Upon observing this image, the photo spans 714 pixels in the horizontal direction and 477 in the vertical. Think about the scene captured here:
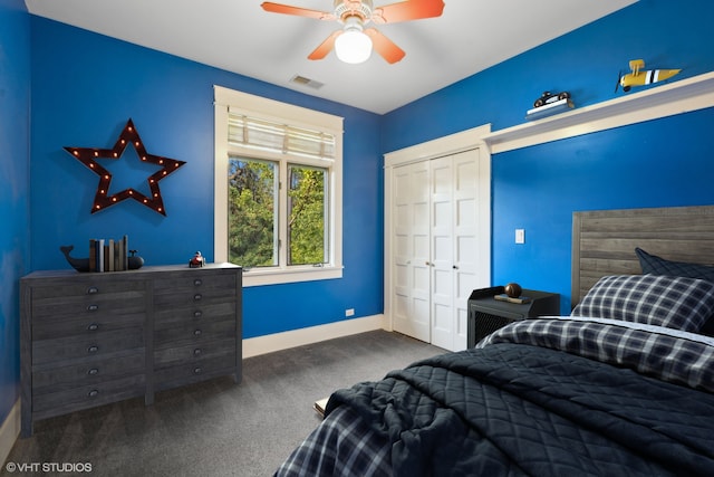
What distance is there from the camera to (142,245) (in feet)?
9.02

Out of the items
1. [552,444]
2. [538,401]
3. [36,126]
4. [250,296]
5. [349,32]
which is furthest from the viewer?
[250,296]

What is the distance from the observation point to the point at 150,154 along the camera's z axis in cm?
278

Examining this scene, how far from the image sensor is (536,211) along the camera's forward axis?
9.25 ft

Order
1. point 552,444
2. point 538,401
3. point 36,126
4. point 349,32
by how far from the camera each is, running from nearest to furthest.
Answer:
point 552,444 → point 538,401 → point 349,32 → point 36,126

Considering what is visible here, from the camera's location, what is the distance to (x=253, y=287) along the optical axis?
10.9 feet

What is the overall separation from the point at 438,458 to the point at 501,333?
97cm

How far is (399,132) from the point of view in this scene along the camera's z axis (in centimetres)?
407

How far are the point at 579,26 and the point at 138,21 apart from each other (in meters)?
3.25

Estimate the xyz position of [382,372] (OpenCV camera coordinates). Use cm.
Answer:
(22, 117, 293)

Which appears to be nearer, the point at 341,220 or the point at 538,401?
the point at 538,401

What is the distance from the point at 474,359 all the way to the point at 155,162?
2.81 meters

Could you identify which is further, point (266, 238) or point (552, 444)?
point (266, 238)

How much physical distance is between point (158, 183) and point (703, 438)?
11.0 ft

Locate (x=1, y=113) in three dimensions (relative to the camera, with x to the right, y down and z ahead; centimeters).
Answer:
(-193, -68, 182)

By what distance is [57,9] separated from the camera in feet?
7.62

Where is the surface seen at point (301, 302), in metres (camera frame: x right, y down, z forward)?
(-0.60, 0.69, 3.63)

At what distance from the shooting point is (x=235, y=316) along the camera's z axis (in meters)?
2.70

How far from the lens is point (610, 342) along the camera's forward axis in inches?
52.4

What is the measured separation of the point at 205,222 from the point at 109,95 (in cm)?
120

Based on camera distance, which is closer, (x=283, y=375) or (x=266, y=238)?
(x=283, y=375)

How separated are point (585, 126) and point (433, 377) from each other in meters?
2.30

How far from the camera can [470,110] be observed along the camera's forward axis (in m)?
3.30
